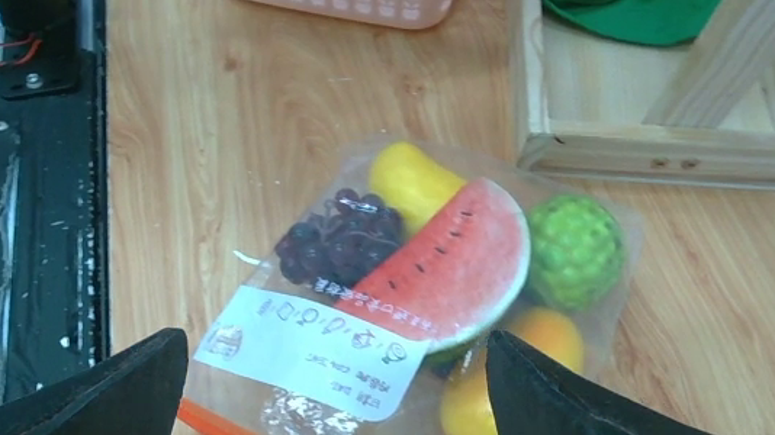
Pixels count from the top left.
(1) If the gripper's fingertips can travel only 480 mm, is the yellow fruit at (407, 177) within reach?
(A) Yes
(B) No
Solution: (A)
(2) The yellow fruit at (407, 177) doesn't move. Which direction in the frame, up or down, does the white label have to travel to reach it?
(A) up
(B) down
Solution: (A)
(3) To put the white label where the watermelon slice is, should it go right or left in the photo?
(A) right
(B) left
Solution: (A)
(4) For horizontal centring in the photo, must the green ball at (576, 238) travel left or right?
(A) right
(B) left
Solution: (B)
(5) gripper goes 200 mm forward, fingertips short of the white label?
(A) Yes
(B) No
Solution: (B)
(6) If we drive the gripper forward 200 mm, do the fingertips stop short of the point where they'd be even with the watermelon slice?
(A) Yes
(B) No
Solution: (B)
